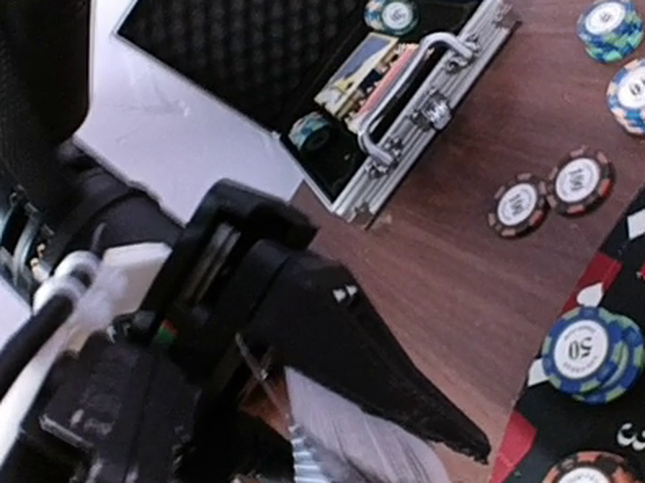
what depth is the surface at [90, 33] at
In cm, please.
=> ~14.5 cm.
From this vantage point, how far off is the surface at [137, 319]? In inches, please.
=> ~5.5 in.
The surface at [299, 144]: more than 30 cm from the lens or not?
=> Yes.
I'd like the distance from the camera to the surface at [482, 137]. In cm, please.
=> ~35.7 cm.
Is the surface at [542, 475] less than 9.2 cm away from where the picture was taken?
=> No.
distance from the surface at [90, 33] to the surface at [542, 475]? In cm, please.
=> ~23.9 cm.
